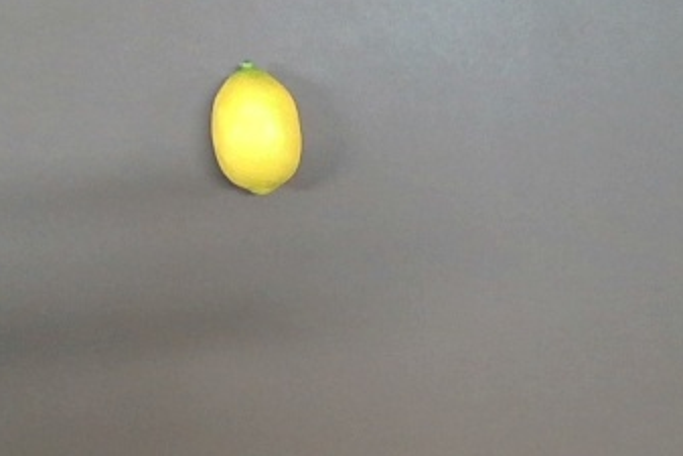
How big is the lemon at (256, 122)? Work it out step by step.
True size ≈ 8.6 cm
Edge pixels: (256, 67), (256, 193)
Size in the image = 193 - 67 = 126 px
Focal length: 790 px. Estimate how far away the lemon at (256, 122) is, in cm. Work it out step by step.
Depth = focal length * true size / size in the image = 790 * 8.6 / 126 = 53.9 cm
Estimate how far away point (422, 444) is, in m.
0.647
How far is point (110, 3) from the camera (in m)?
0.569
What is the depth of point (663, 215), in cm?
59.8
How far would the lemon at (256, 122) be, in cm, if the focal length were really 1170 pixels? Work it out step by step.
Depth = focal length * true size / size in the image = 1170 * 8.6 / 126 = 79.9 cm
